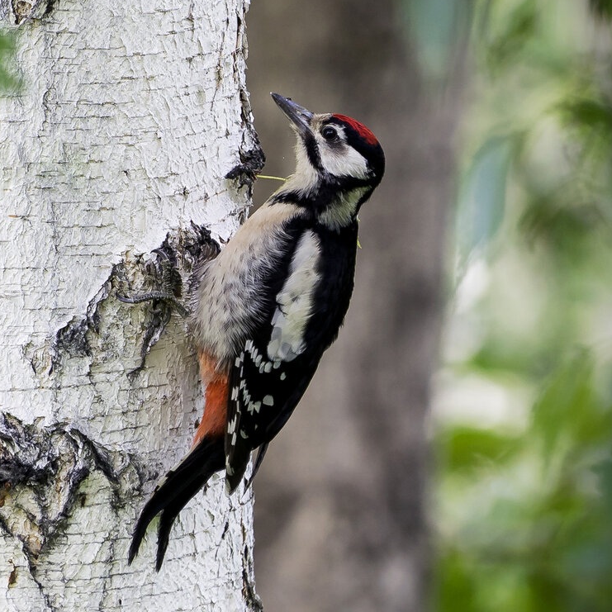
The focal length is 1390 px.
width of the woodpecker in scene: 6.5 centimetres.
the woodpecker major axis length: 20.8 centimetres.
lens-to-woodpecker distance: 60.6 centimetres.
